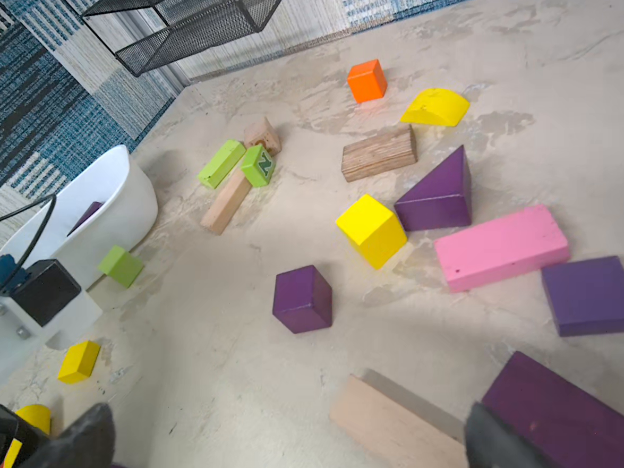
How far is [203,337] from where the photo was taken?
292mm

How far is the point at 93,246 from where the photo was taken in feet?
1.292

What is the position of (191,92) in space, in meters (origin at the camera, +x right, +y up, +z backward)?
(-0.239, 0.262, -0.688)

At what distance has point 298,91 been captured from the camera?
46.1 cm

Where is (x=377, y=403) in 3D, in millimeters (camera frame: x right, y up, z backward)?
(33, -80, -187)

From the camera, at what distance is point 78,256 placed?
0.390 m

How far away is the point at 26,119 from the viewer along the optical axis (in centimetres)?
58.5

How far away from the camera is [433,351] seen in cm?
20.3

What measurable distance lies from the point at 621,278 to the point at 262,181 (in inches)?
11.21

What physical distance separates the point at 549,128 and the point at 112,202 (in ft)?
1.323

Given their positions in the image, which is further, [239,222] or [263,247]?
[239,222]

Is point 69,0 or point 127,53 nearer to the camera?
point 127,53

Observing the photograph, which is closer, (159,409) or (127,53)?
(159,409)

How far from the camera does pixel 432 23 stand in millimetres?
398

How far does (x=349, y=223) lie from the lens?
0.244 meters

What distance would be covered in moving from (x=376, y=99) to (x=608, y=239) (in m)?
0.233

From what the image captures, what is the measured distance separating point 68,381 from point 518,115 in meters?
0.445
